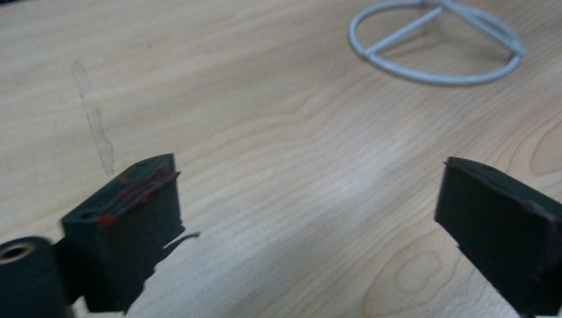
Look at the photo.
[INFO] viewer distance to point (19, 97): 225 millimeters
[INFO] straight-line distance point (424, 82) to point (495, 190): 166 millimeters
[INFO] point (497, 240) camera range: 70 millimeters
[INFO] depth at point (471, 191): 78 millimeters
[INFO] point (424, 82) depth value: 213 millimeters
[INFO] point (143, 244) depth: 68 millimeters
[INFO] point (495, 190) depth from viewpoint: 70 millimeters
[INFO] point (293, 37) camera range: 263 millimeters
